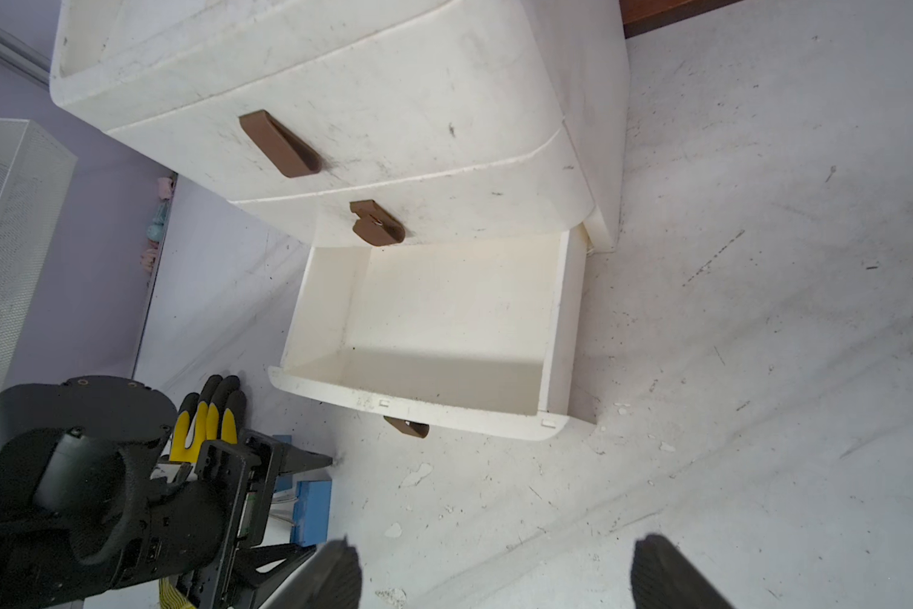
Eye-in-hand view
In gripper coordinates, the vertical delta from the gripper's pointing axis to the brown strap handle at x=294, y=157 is 68 mm up.
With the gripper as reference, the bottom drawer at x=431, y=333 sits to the left.
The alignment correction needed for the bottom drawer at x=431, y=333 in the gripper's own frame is 58 mm left and 88 mm down.
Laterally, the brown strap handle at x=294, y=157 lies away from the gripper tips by 100 mm left.
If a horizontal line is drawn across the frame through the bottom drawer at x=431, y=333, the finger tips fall below it.
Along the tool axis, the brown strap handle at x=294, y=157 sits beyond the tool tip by 153 mm.
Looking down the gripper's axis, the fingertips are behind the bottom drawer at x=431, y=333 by 279 mm.
